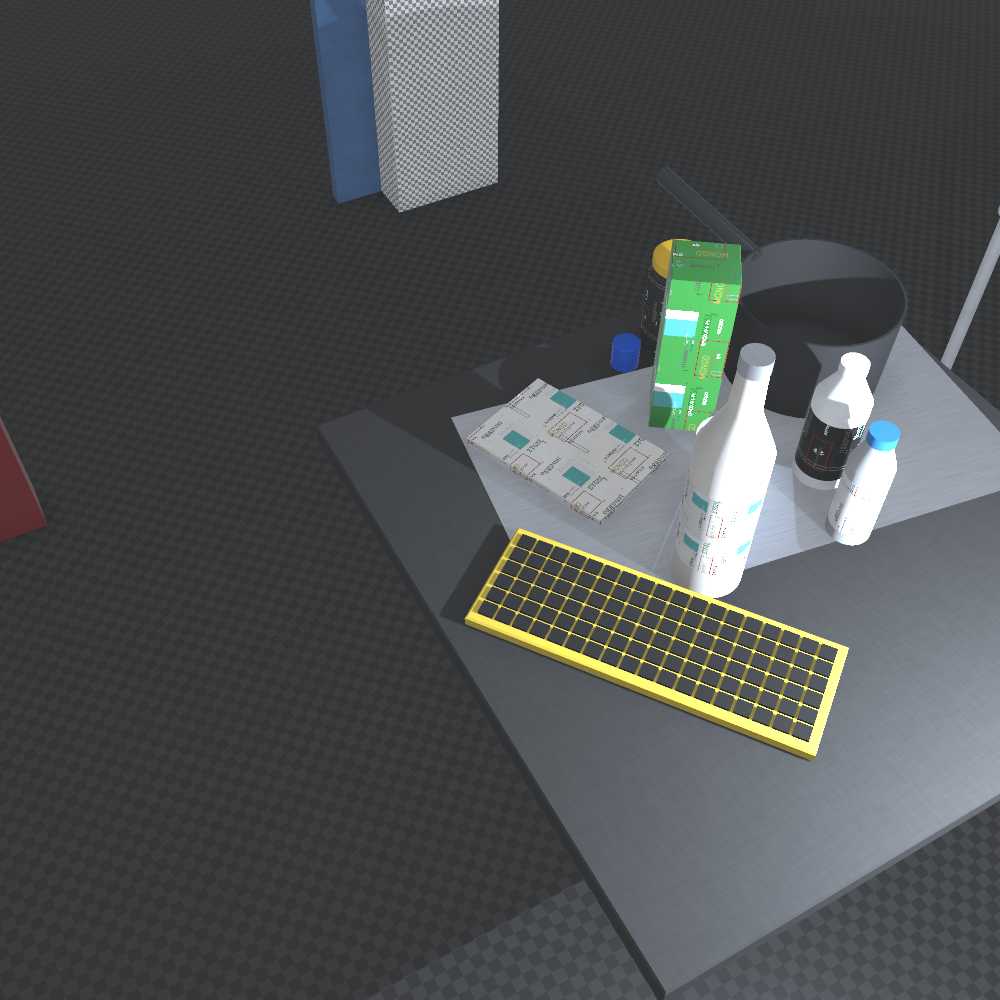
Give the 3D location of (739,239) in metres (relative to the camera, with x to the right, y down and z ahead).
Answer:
(0.291, -0.317, 1.357)

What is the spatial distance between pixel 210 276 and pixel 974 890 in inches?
86.30

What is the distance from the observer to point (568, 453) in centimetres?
127.0

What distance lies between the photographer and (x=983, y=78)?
138.96 inches

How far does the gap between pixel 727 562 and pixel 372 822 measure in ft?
3.359

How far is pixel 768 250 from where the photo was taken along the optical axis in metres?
1.361

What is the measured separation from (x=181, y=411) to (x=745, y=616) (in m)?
1.740

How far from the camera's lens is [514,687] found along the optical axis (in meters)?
1.082

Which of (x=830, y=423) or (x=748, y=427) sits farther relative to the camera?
(x=830, y=423)

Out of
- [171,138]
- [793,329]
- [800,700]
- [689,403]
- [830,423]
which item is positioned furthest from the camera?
[171,138]

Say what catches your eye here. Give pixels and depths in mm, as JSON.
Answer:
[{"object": "bottle", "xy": [726, 483], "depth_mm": 1019}, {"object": "cylinder", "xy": [625, 352], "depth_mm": 1348}]

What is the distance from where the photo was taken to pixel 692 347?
121.3 centimetres

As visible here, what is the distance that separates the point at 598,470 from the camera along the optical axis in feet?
4.113

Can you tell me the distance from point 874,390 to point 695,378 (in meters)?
0.256

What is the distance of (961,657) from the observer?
1.108 m

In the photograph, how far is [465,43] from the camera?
277.1 centimetres

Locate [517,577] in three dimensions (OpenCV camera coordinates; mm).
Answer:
(18, 80, 1150)

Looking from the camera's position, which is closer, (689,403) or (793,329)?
(689,403)
